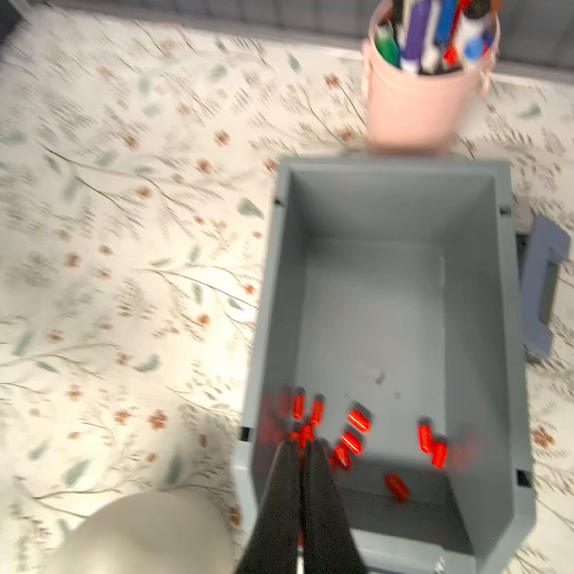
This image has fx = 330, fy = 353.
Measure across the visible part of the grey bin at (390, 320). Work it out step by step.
Real span ≈ 15.0 cm
Edge pixels: (251, 366), (523, 366)
Span in pixels = 523 − 251 = 272 px
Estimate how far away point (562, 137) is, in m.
0.340
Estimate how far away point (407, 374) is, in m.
0.288
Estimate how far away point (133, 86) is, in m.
0.438
